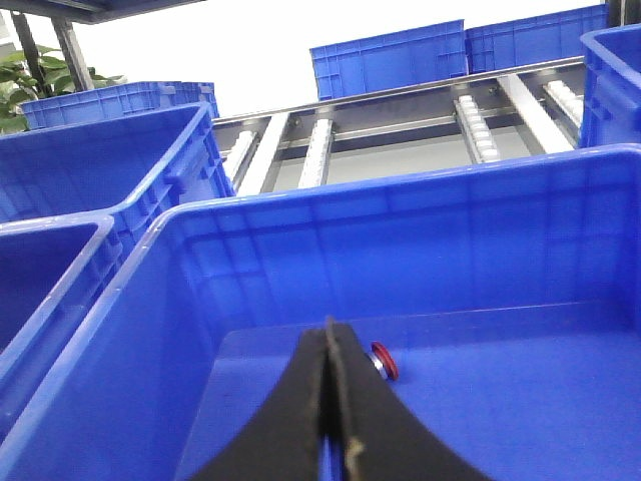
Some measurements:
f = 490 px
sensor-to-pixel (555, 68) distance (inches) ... 40.1
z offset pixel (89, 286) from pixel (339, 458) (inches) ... 13.2
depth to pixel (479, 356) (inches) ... 18.0
